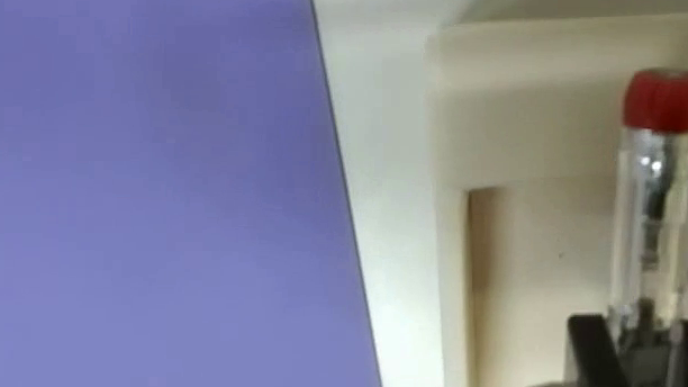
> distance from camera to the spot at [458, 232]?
~19.4 centimeters
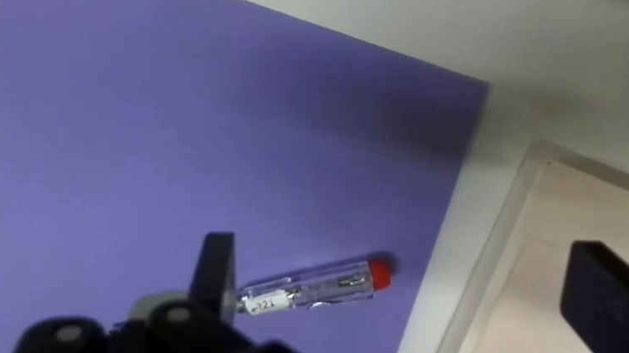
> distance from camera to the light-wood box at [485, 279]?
~29.4 centimeters
